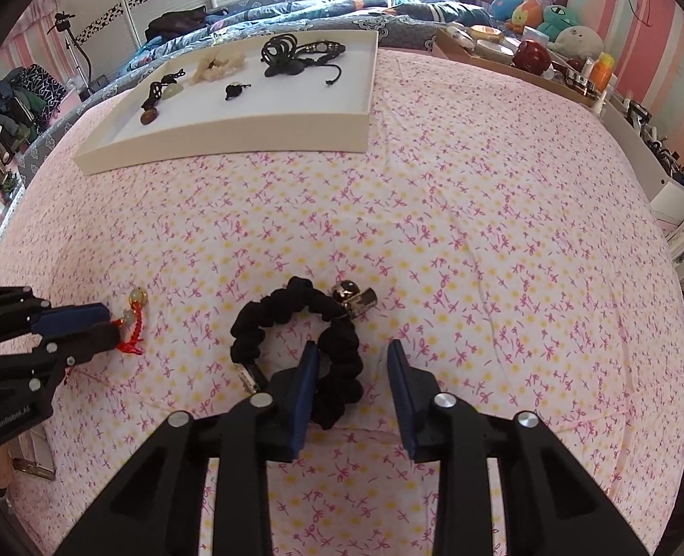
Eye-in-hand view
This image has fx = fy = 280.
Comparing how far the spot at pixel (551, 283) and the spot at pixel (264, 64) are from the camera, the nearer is the spot at pixel (551, 283).
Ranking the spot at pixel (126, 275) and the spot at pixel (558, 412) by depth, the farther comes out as the spot at pixel (126, 275).
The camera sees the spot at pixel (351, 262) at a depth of 6 in.
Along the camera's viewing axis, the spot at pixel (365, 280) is 6 in out.
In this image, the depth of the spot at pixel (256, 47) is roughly 11 in.
